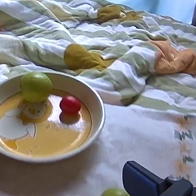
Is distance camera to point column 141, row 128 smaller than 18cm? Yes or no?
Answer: No
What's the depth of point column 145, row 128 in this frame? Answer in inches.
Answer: 16.9
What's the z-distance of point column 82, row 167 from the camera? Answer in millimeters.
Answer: 354
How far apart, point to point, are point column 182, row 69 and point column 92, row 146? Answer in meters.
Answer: 0.640
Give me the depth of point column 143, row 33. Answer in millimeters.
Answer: 1053
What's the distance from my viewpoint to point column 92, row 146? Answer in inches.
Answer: 15.1
